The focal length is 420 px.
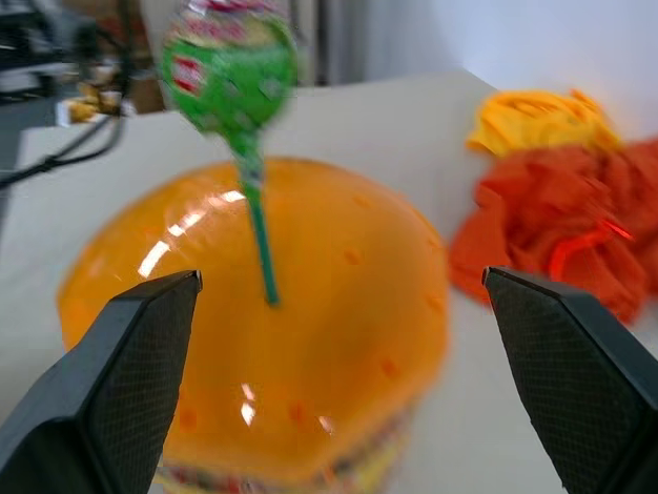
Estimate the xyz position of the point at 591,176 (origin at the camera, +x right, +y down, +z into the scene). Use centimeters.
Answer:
(28.3, -7.7, 44.6)

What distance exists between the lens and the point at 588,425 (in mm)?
66

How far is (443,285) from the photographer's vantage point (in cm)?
16.3

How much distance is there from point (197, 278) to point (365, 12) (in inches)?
48.46

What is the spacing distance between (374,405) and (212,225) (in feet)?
0.28

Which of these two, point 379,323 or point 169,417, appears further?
point 379,323

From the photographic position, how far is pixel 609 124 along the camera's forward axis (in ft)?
1.91

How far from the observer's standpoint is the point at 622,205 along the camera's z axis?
0.44 m

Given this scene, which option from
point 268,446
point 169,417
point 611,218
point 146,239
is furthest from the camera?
point 611,218

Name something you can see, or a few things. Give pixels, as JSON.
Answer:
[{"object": "lollipop", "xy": [231, 63]}]

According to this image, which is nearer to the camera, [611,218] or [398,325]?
[398,325]

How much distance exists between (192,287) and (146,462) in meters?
0.04

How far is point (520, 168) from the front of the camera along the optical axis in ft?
1.48

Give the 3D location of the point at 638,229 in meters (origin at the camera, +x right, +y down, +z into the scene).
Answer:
(0.319, -0.018, 0.426)

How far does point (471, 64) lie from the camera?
0.82 meters

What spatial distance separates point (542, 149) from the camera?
0.47m

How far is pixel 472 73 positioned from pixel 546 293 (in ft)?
2.81

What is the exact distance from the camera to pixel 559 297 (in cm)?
7.6
